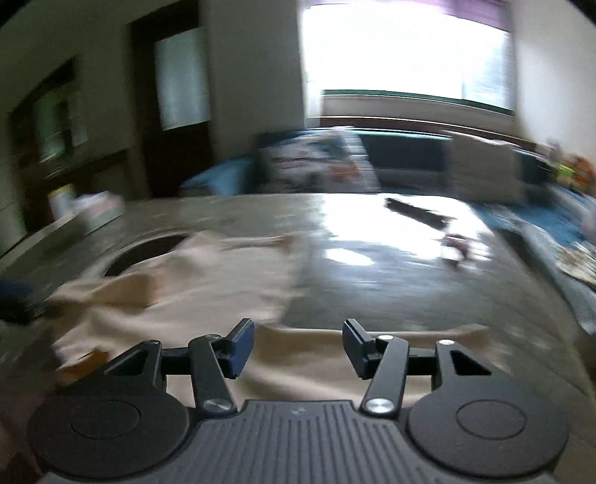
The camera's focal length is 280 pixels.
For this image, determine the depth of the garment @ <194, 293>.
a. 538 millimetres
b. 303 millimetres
b. 303 millimetres
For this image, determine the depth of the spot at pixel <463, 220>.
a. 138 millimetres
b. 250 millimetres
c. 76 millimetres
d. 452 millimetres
d. 452 millimetres
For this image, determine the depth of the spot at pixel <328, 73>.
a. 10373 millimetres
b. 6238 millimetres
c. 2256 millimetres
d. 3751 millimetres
c. 2256 millimetres
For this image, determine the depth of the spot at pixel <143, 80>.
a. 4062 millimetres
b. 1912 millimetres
b. 1912 millimetres
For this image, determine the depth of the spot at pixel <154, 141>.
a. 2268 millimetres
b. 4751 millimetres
a. 2268 millimetres
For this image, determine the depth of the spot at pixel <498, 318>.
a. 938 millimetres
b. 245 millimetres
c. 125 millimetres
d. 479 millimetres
b. 245 millimetres
